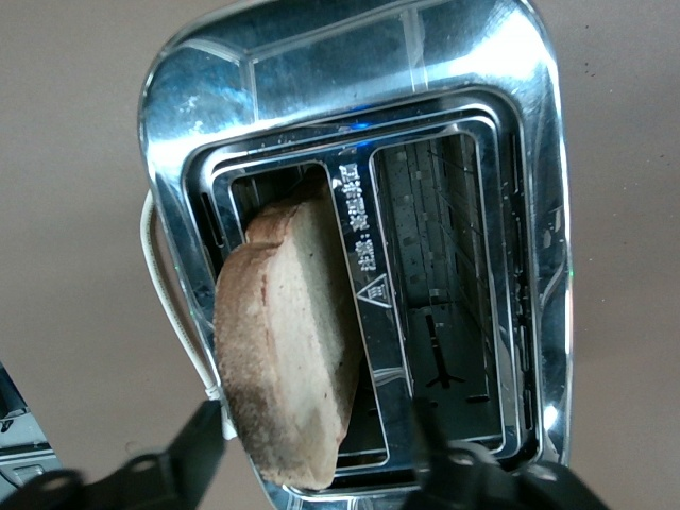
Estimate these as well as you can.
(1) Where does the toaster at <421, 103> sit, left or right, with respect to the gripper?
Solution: right
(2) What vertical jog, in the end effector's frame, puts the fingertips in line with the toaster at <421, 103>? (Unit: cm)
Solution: up: 11.4 centimeters
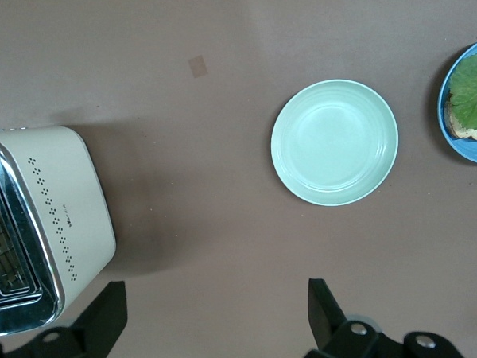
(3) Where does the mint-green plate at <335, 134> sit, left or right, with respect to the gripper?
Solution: right
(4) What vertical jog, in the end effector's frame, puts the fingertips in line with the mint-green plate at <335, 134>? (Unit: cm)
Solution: up: 9.0 centimeters
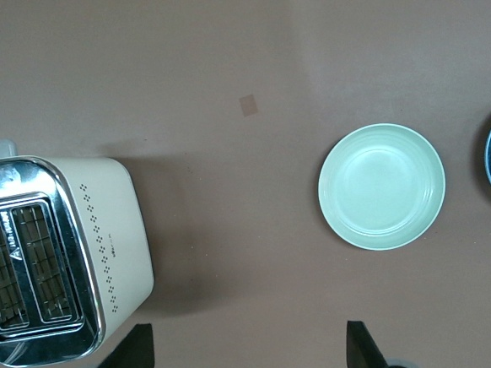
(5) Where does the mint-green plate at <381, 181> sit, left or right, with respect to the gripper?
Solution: right
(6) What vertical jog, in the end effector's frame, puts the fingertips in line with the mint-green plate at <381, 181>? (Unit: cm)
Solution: up: 7.1 centimeters
